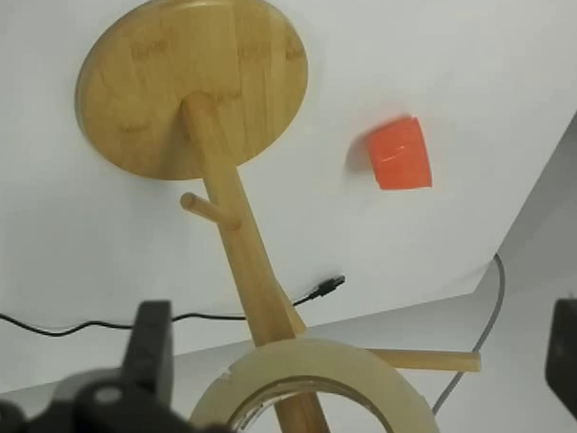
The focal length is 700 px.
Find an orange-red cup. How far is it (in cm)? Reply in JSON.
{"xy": [400, 153], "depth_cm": 56.0}
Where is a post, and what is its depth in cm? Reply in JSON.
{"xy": [249, 255], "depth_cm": 40.0}
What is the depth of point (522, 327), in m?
0.897
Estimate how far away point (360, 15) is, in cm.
48.2
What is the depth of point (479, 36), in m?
0.525
